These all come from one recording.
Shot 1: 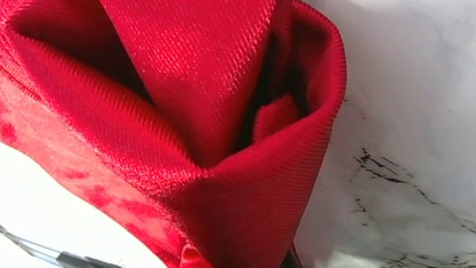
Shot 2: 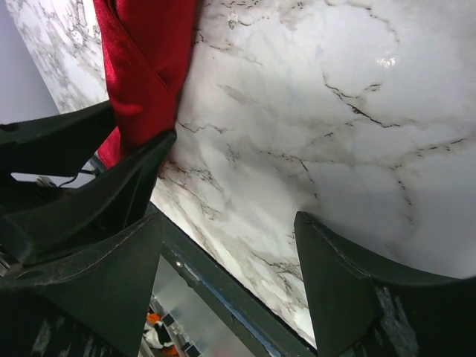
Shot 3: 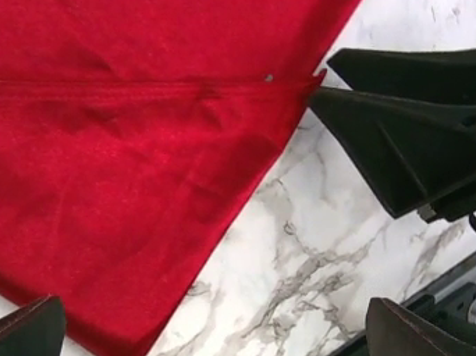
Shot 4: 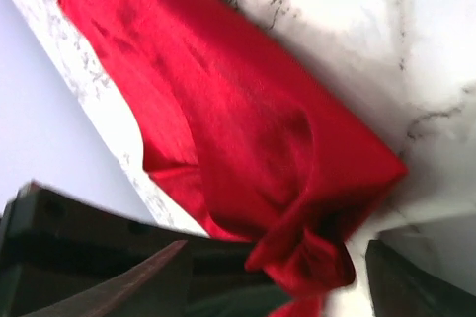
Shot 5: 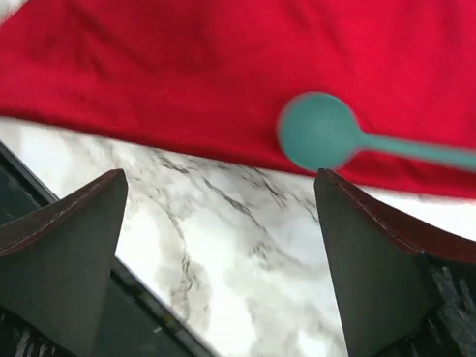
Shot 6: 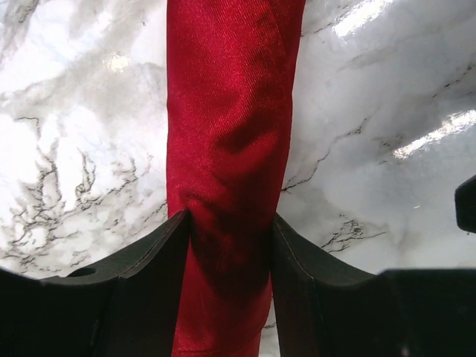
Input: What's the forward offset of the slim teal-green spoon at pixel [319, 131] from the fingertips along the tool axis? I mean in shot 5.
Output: 2.0 inches
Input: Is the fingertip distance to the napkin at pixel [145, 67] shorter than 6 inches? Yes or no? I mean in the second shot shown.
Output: Yes
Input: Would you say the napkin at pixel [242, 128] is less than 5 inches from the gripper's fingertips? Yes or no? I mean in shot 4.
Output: Yes
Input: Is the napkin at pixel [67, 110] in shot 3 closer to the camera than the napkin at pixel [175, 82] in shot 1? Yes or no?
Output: No
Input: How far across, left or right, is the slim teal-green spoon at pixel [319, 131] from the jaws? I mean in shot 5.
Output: Right: 2.1 inches
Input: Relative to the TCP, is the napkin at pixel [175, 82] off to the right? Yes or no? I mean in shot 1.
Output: No
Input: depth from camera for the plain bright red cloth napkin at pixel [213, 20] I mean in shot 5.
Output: 8.5 inches
